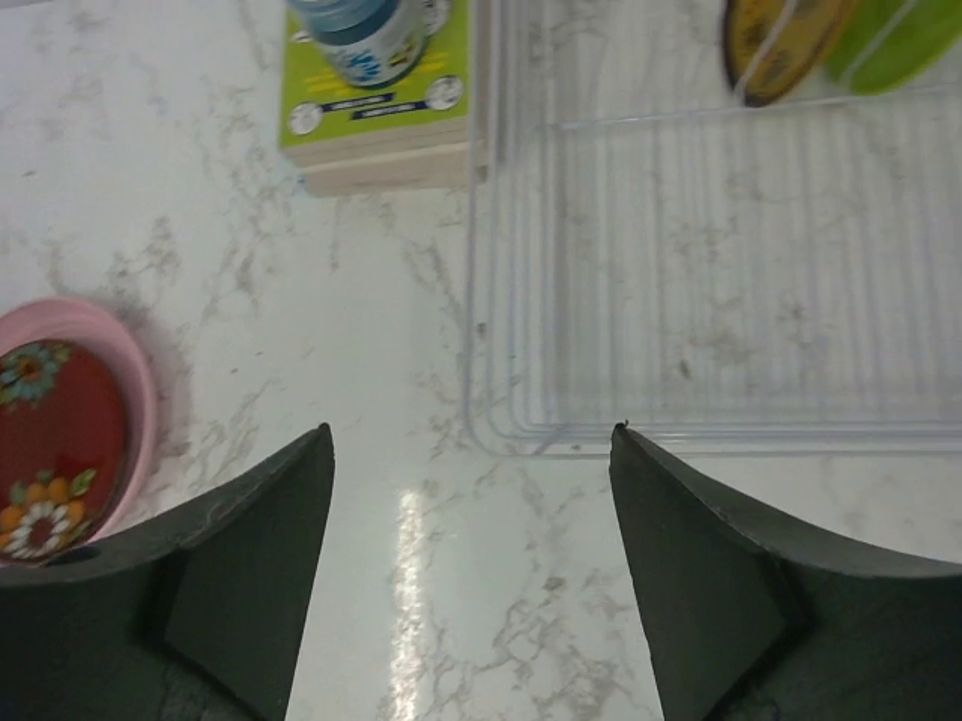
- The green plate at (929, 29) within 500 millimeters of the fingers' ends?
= yes
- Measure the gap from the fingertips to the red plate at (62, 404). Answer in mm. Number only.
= 420
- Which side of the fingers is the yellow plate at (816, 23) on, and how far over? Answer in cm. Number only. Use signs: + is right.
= 18.2
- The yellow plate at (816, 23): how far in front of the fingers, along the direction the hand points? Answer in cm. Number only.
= 25.1
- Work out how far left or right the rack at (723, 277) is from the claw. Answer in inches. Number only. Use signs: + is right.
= 6.1
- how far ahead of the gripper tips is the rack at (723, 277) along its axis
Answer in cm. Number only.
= 19.2
